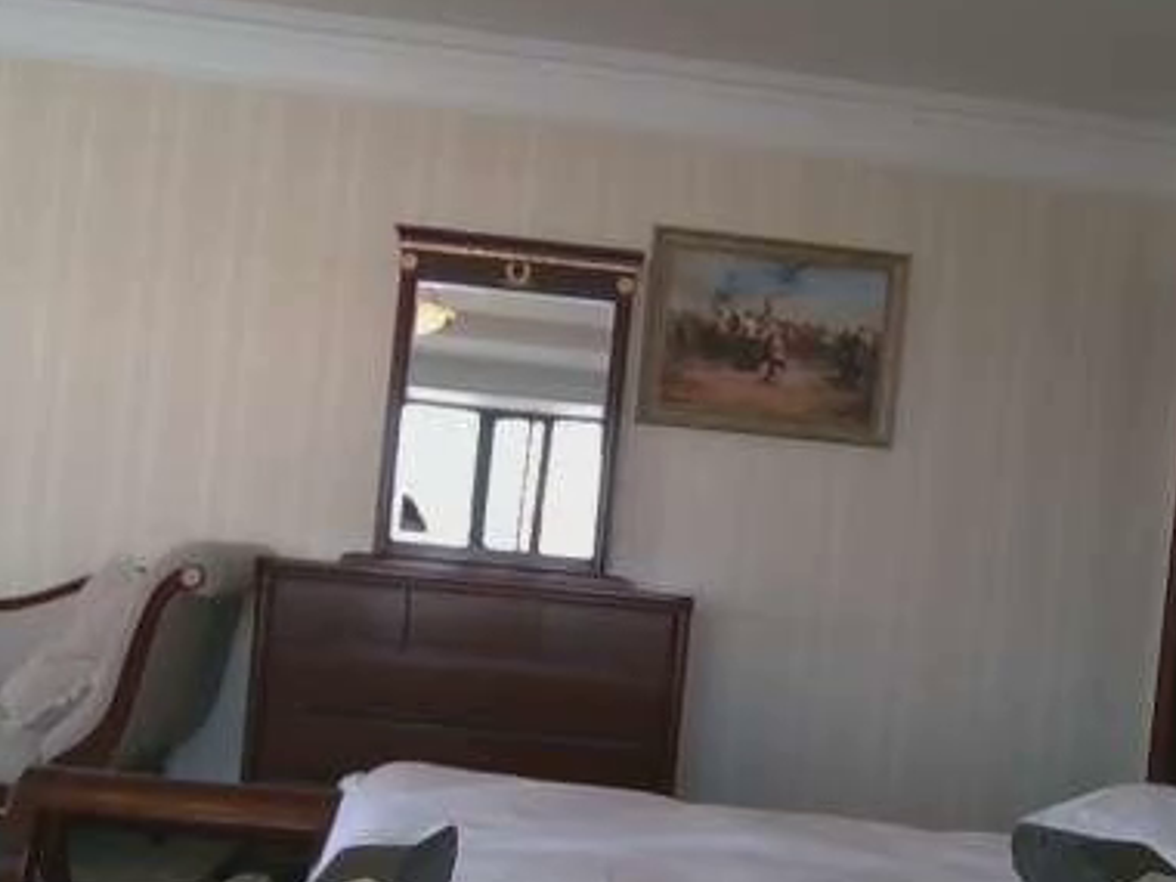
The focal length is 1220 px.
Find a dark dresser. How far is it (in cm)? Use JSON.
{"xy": [388, 660], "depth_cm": 325.0}
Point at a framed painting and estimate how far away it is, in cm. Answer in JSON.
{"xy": [772, 335], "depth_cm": 380.0}
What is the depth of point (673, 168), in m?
3.774
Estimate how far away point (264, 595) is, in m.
3.225
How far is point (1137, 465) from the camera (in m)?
3.908
